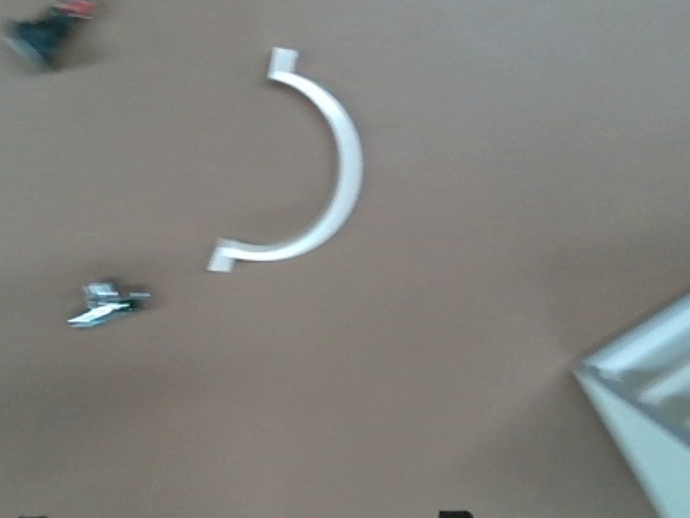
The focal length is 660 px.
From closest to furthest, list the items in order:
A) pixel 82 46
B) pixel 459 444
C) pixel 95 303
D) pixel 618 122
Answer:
pixel 82 46, pixel 95 303, pixel 618 122, pixel 459 444

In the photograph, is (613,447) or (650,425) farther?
(613,447)

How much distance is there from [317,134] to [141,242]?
0.593 ft

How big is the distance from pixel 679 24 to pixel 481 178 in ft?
0.70

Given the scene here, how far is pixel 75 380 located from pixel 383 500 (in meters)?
0.33

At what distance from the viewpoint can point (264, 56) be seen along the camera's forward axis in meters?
0.55

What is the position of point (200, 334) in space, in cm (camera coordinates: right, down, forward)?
(-13.3, 6.9, 59.3)

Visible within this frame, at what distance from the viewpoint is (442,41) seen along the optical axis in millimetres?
569

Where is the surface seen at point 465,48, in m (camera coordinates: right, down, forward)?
(0.102, -0.179, 0.574)

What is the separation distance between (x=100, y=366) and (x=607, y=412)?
47.5 centimetres

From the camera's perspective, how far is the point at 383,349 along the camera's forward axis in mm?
623

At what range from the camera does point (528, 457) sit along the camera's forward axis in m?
0.67

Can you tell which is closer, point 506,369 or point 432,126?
point 432,126

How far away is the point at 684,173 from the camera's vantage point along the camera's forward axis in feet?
2.06

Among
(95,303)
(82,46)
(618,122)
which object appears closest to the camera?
(82,46)

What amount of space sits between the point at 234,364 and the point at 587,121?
1.270 feet

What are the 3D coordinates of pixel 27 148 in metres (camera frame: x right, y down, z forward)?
(-0.268, -0.094, 0.534)

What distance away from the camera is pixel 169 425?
1.996 ft

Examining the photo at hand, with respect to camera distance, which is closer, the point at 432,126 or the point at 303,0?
the point at 303,0

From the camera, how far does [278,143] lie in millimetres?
566

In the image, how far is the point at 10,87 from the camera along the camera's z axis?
20.55 inches

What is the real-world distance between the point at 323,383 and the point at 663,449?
29.0cm

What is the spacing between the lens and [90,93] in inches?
21.00
